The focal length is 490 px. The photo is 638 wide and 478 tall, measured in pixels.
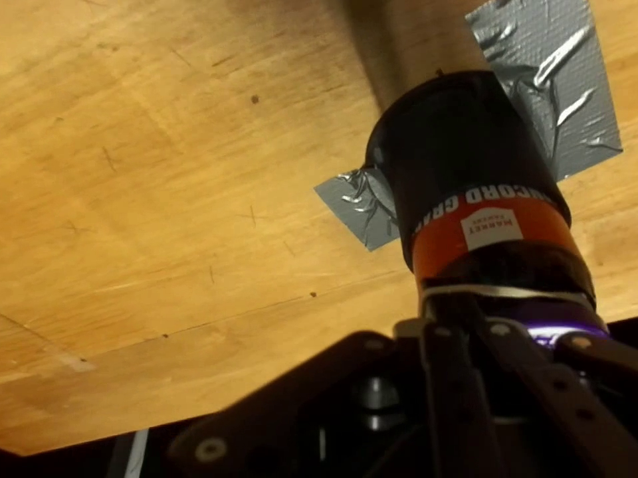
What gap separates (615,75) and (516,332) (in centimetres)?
18.6

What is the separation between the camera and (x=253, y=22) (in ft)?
0.727

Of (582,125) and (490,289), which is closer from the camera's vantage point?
(490,289)

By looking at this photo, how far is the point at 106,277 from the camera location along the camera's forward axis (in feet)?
1.176

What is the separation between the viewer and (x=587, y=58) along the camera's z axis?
231 mm

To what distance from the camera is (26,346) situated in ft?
1.397

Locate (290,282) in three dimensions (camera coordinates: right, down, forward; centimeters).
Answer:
(-2.1, 3.3, 36.6)

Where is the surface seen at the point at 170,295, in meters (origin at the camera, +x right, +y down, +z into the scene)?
(-0.111, 0.042, 0.376)

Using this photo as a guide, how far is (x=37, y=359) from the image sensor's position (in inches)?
17.45

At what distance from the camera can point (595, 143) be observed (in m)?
0.270

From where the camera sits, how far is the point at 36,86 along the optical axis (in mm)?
247

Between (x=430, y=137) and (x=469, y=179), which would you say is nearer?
(x=469, y=179)

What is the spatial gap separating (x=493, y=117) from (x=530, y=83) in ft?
0.104

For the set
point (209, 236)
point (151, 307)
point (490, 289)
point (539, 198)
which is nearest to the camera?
point (490, 289)

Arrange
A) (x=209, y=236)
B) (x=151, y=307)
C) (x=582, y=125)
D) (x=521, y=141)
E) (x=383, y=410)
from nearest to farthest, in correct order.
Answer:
(x=383, y=410) → (x=521, y=141) → (x=582, y=125) → (x=209, y=236) → (x=151, y=307)

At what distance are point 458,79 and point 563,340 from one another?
0.159 metres

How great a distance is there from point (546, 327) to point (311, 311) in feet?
0.818

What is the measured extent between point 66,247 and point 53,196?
1.82 inches

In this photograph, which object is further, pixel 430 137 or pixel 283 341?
pixel 283 341

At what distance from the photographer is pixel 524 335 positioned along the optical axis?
0.404 ft

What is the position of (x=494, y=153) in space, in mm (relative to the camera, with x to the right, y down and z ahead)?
(79, -39, 216)

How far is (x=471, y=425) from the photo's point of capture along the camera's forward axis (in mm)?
83
